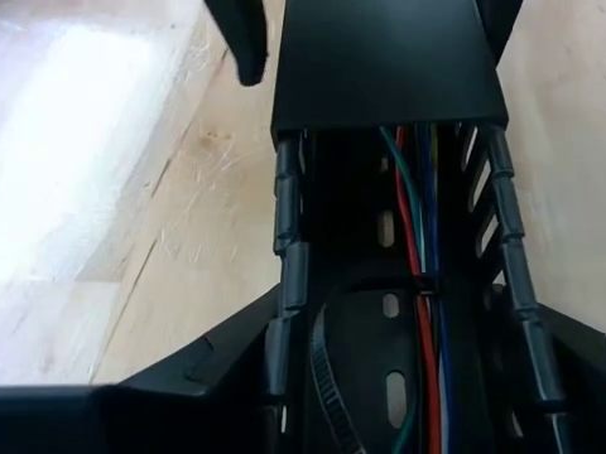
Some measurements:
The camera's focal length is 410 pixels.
<question>Which way to the ribbed strip near (323, 377) from the tool tip, left or right?</question>
<answer>Left.</answer>
<question>Could you work out the full three-part move from my fingertips to the long black comb-toothed duct near (288, 240)?</question>
<answer>2.3 cm left, then 2.6 cm up, then 2.1 cm back.</answer>
